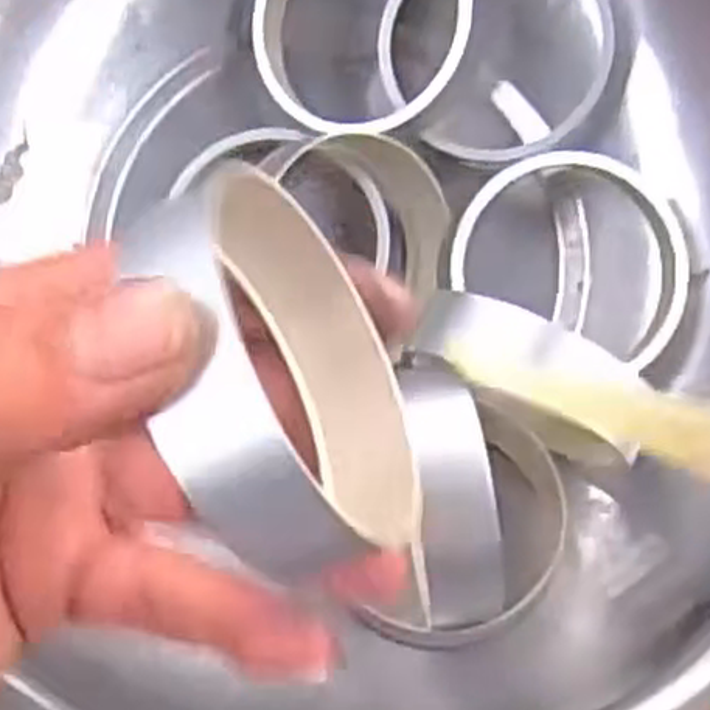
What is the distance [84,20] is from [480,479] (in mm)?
157

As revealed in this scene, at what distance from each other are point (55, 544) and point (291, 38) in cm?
18.3

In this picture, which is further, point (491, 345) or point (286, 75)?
point (286, 75)

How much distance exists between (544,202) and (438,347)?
2.79 inches

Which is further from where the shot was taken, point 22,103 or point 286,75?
point 286,75

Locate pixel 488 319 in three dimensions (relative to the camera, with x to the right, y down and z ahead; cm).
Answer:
(3.4, -0.9, 29.4)

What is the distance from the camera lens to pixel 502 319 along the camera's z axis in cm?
29.3

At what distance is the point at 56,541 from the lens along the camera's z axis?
0.219 metres

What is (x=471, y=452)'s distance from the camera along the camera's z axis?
0.269 metres

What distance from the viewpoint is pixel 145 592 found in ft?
0.706

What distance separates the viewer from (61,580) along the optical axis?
220mm

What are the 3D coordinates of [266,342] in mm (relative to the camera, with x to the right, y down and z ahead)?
(-17, -2, 220)

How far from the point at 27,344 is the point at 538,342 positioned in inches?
6.49

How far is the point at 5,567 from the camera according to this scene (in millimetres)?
218

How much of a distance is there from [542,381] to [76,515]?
12.3 cm

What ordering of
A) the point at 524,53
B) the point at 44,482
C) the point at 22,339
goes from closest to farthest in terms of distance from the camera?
the point at 22,339, the point at 44,482, the point at 524,53

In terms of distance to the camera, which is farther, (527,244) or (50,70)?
(527,244)

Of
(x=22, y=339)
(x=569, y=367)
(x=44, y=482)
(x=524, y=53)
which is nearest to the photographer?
(x=22, y=339)

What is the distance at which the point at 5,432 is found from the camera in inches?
6.01

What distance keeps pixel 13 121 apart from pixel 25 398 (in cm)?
15.7

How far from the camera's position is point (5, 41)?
284mm

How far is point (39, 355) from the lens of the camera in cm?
15.1

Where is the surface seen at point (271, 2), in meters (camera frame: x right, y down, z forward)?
(-0.024, -0.101, 0.322)
